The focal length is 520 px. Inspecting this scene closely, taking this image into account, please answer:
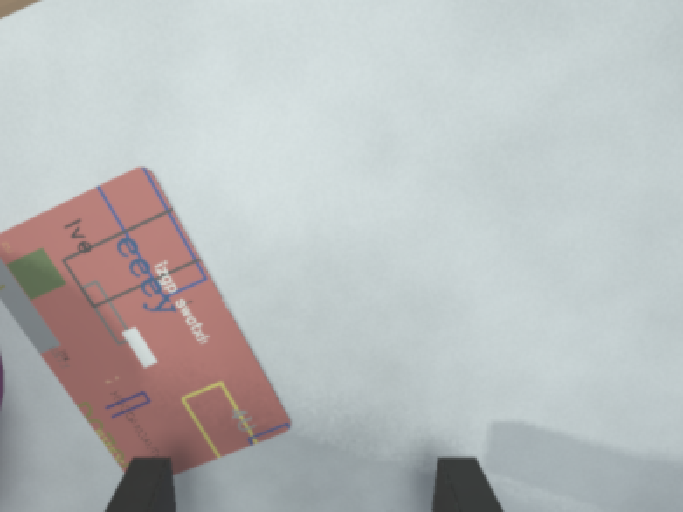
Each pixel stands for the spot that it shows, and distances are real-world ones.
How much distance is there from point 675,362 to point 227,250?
130 mm

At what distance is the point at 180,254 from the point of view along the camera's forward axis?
0.434ft

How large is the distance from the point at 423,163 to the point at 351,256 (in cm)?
3.0

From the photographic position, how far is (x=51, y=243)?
129mm

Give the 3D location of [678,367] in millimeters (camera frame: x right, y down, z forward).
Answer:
(96, 32, 154)

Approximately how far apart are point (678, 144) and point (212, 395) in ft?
0.45

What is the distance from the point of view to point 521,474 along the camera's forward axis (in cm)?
16.3

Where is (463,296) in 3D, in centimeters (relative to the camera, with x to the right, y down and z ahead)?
(3.3, 1.1, 14.2)

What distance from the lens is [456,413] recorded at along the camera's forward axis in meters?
0.15

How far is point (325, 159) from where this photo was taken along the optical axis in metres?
0.13

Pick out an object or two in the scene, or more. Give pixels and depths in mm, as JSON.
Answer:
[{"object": "card", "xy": [133, 325], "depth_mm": 138}]

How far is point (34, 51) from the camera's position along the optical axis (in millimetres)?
115

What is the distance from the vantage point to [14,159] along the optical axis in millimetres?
123

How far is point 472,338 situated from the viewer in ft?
0.48
